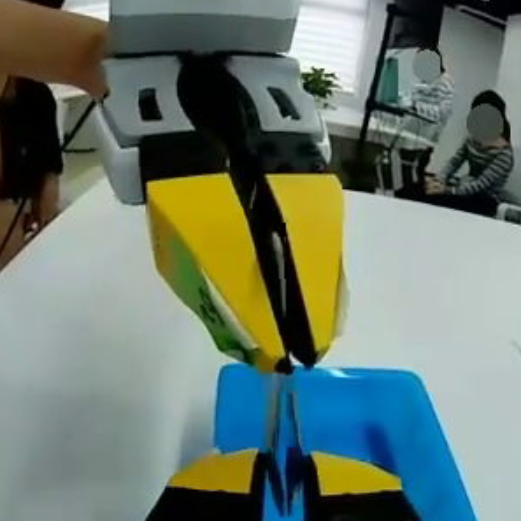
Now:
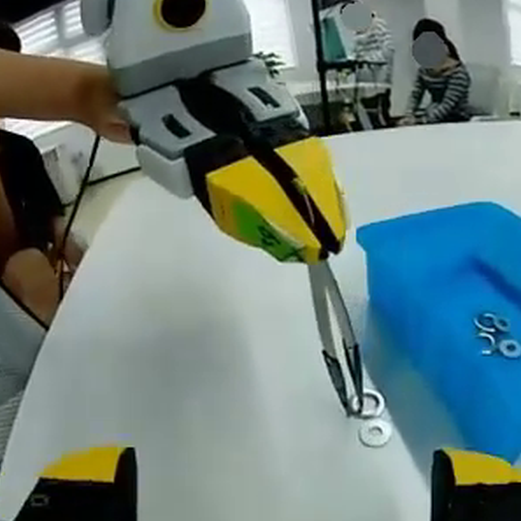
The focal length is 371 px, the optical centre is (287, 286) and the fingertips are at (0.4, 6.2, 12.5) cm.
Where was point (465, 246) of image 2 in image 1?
[373, 411]
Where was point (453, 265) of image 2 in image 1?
[350, 427]
